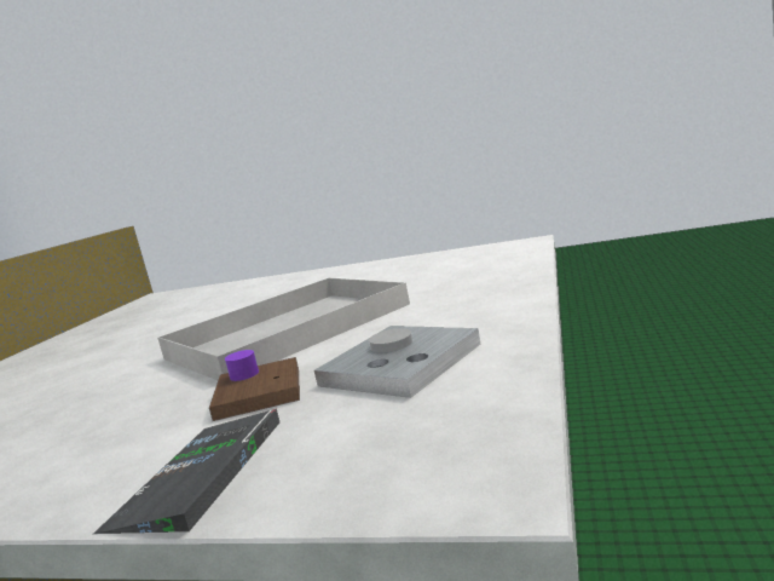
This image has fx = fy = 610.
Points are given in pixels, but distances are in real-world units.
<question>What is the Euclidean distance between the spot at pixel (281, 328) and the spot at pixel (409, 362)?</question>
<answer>0.309 metres.</answer>
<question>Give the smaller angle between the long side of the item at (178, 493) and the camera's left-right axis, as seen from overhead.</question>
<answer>77 degrees.</answer>
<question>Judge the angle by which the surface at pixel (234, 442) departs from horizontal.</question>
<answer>10 degrees.</answer>
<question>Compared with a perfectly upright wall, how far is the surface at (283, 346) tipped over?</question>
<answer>0 degrees.</answer>
